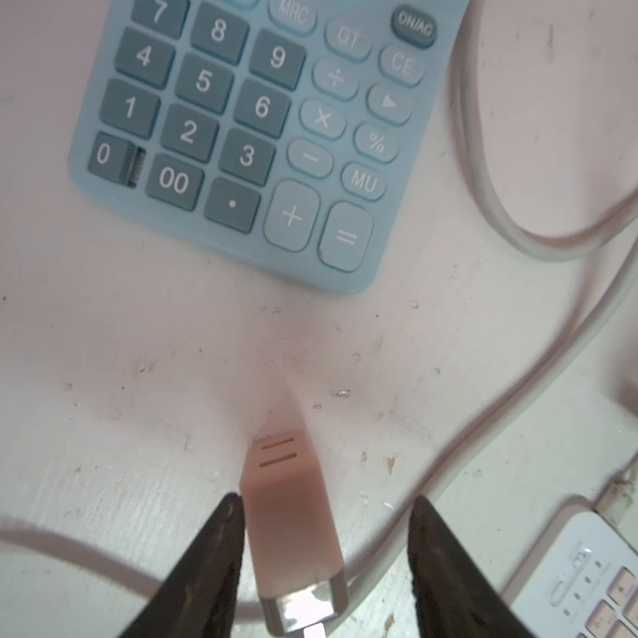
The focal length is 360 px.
Relative to where the jaws point in the wrist view, the light blue plastic calculator @ column 251, row 139 is 83 millimetres up.
The approach-axis offset between the TCP and the light blue plastic calculator @ column 251, row 139 is 78 millimetres.
The lateral shift required before the jaws line up with the light blue plastic calculator @ column 251, row 139 is 25 millimetres to the left.
